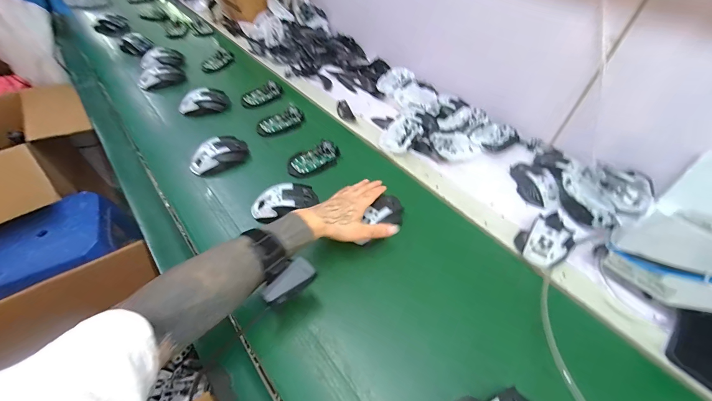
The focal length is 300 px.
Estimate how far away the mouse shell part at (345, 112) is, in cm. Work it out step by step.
Edges: (338, 100), (350, 122)
Physical size ≈ 6.3 cm
Size in the image = √((350 − 338)² + (122 − 100)²) = 25 px
Distance from the camera = focal length × physical size / size in the image = 300 × 6.3 / 25 = 75.6 cm
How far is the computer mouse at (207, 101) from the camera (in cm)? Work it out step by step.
Edges: (178, 109), (230, 102)
Physical size ≈ 13.0 cm
Size in the image = √((230 − 178)² + (109 − 102)²) = 52 px
Distance from the camera = focal length × physical size / size in the image = 300 × 13.0 / 52 = 75.0 cm
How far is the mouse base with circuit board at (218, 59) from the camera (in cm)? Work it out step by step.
Edges: (203, 71), (230, 52)
Physical size ≈ 10.2 cm
Size in the image = √((230 − 203)² + (71 − 52)²) = 33 px
Distance from the camera = focal length × physical size / size in the image = 300 × 10.2 / 33 = 92.7 cm
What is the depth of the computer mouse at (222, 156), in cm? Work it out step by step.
Edges: (189, 166), (247, 144)
Physical size ≈ 12.8 cm
Size in the image = √((247 − 189)² + (166 − 144)²) = 62 px
Distance from the camera = focal length × physical size / size in the image = 300 × 12.8 / 62 = 61.9 cm
